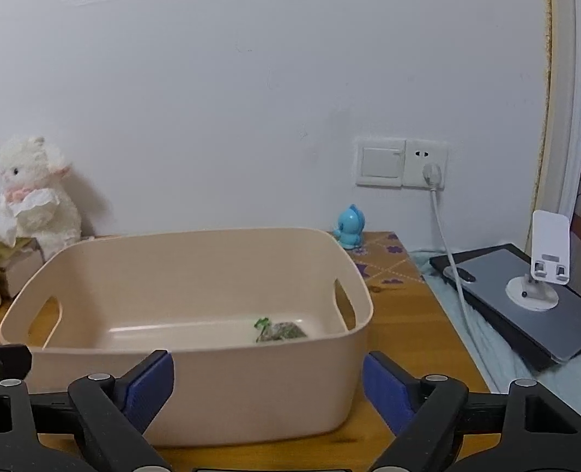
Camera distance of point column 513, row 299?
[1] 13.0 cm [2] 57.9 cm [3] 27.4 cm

2

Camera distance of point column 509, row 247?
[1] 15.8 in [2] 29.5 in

2

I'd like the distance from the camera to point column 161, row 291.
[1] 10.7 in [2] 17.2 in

2

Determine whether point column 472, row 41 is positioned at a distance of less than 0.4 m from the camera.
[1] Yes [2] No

2

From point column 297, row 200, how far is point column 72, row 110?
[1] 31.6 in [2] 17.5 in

2

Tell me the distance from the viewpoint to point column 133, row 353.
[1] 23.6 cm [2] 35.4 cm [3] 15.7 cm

1

